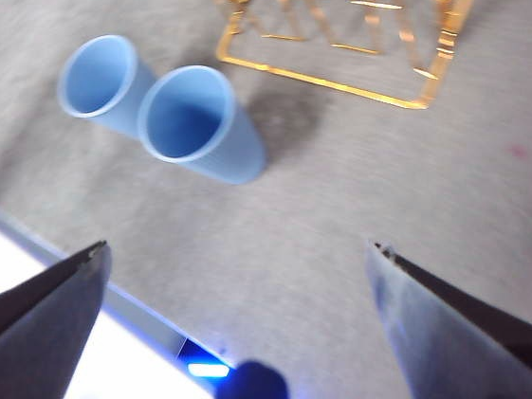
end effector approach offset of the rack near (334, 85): 30 cm
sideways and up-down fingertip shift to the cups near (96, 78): Left by 15 cm, up by 0 cm
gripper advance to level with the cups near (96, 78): 32 cm
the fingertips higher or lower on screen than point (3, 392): Higher
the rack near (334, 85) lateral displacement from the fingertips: Right by 8 cm
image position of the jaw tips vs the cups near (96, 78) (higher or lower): Lower
